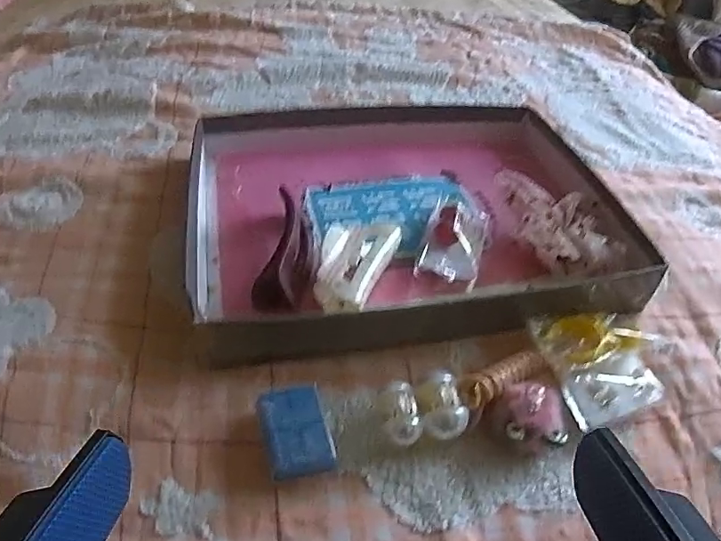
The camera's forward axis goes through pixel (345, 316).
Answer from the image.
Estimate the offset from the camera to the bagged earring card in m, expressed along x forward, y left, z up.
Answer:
[0.292, -0.155, -0.059]
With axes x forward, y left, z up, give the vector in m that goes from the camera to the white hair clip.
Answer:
[0.321, -0.001, 0.016]
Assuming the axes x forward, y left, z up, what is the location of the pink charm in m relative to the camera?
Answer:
[0.264, -0.092, -0.065]
